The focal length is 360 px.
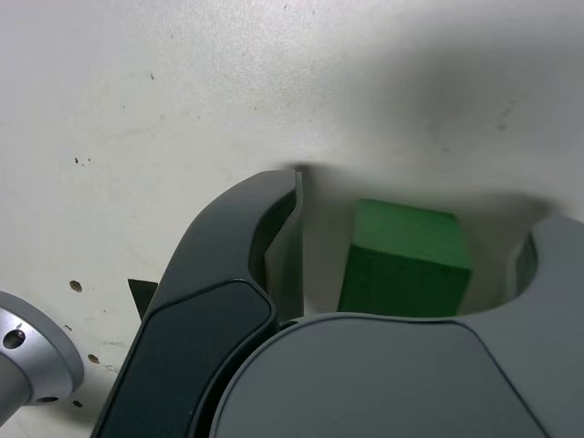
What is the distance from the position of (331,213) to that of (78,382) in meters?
0.23

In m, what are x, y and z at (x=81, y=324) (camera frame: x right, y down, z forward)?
(-0.137, 0.069, 0.233)

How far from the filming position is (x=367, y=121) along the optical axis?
137 millimetres

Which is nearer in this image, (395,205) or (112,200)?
(395,205)

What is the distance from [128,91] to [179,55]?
0.03 metres

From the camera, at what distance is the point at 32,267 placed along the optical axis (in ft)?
0.72

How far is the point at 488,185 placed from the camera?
0.14 m

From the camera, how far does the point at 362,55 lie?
0.13 m

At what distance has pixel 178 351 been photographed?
6.4 centimetres

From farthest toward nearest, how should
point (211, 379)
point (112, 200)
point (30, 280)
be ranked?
point (30, 280), point (112, 200), point (211, 379)

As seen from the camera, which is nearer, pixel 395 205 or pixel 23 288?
pixel 395 205

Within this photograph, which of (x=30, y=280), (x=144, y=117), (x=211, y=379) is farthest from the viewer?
(x=30, y=280)

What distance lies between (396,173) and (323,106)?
0.130ft

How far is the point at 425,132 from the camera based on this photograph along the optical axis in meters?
0.13

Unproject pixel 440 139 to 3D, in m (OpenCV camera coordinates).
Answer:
(0.057, -0.030, 0.134)

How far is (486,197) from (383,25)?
7.6 cm

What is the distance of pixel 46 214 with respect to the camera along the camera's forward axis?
0.644 ft

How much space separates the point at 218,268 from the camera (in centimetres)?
7.9

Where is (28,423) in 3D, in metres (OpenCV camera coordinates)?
(-0.231, 0.182, 0.314)

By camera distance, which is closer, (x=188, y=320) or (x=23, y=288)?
(x=188, y=320)

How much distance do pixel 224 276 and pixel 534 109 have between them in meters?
0.12

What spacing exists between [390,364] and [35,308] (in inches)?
10.28

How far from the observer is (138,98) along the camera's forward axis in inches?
6.03
